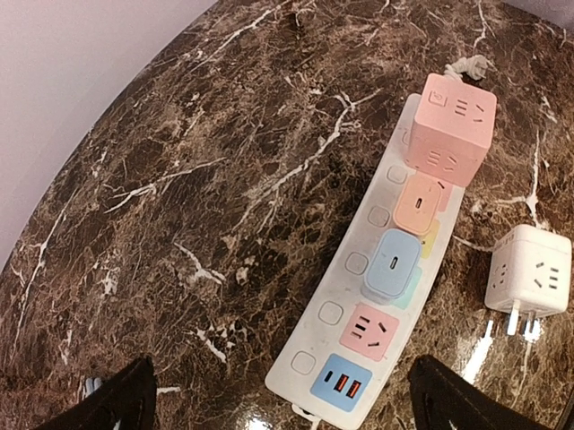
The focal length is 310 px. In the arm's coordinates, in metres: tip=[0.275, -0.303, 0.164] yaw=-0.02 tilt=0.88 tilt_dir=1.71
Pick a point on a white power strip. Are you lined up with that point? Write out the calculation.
White power strip: pixel (332, 369)
Going straight down, the gripper lands at: (319, 365)
Offset right in the picture ≈ 0.009 m
Offset up in the picture ≈ -0.004 m
Picture right, in the arm's axes = (cos(yaw), sin(yaw)) = (cos(-0.02), sin(-0.02)) = (1.000, -0.020)
Picture up, in the arm's axes = (-sin(yaw), cos(yaw)) = (0.020, 1.000)
Move = offset right * picture right + offset up * picture up = 0.009 * (1.000, -0.020) + (-0.004) * (0.020, 1.000) = (0.009, -0.004) m
New position = tip + move = (0.275, -0.303) + (0.009, -0.004) = (0.284, -0.307) m
Length of the move = sqrt(0.009^2 + (-0.004)^2) = 0.010 m
Lined up (within 0.02 m)? 0.010 < 0.02, so yes
